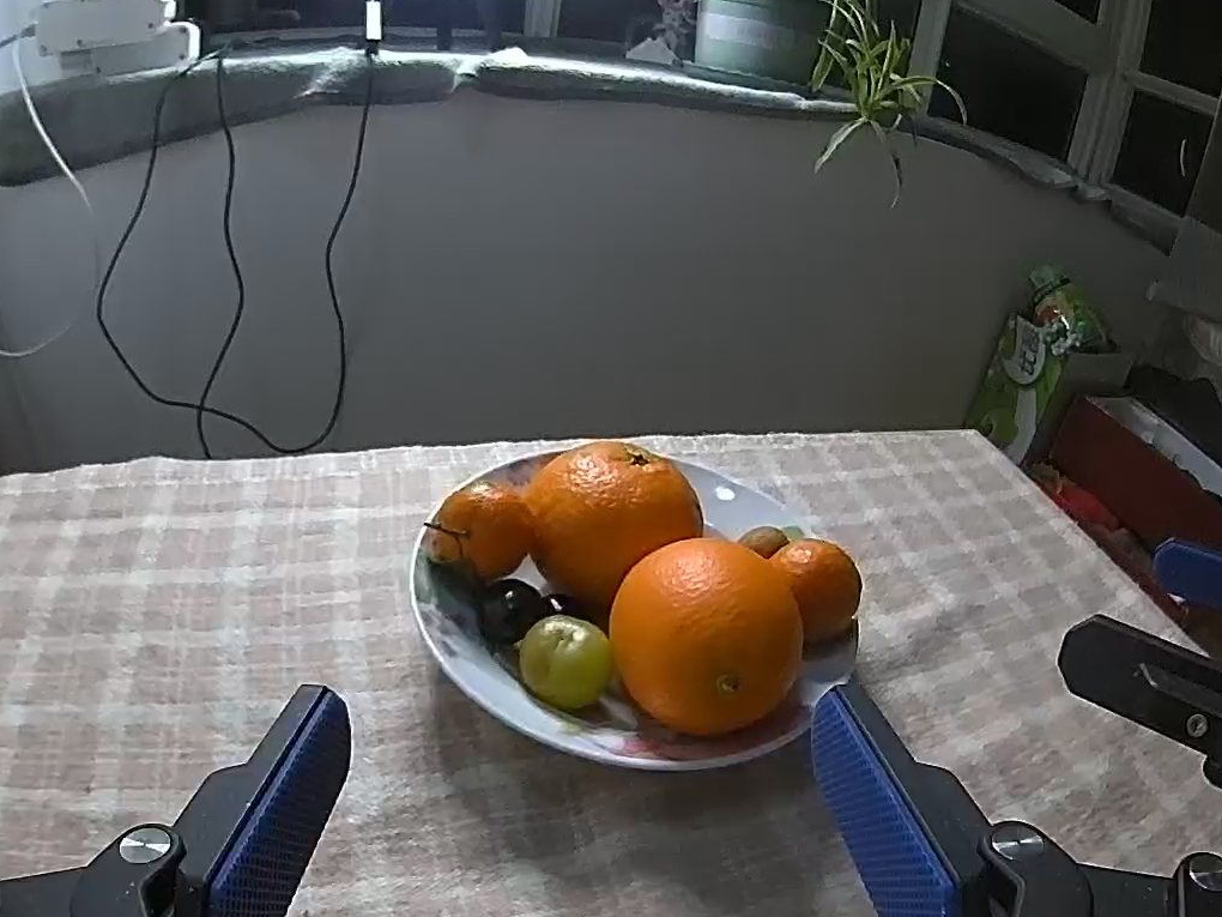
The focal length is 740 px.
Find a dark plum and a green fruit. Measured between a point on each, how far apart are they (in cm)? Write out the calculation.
Dark plum: pixel (513, 610), depth ≈ 26.6 cm
Green fruit: pixel (566, 663), depth ≈ 24.4 cm
Offset across the image ≈ 2.4 cm
Depth offset = 26.6 − 24.4 = 2.2 cm
Distance = √(offset across the image² + depth offset²) = √(2.4² + 2.2²) = 3.3 cm
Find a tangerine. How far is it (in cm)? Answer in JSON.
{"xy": [823, 587], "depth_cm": 25.7}
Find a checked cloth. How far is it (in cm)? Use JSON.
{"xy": [55, 663], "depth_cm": 24.2}
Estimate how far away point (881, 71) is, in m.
0.503
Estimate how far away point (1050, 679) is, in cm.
30.2
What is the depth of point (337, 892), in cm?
19.6
